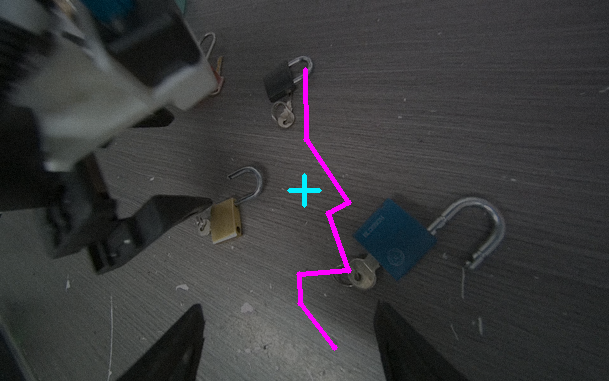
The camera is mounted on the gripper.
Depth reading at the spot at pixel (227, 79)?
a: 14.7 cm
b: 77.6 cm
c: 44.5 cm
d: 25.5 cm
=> d
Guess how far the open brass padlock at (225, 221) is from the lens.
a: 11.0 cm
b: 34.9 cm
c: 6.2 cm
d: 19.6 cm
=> d
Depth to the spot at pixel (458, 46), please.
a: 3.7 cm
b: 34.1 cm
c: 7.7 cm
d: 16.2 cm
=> d
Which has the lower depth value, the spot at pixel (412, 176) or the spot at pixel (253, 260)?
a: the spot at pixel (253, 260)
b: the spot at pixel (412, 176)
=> b
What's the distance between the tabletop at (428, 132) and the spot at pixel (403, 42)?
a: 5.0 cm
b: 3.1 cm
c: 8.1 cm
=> c
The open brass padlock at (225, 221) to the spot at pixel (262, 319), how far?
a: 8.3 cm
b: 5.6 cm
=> a
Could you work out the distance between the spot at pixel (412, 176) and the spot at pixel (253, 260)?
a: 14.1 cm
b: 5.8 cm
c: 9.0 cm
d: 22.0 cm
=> a
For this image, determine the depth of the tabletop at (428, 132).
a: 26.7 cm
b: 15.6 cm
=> b
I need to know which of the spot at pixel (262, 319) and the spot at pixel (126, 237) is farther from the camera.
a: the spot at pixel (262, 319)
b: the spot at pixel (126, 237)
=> a
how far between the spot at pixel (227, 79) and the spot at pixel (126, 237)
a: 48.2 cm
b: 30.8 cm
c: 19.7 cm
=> c
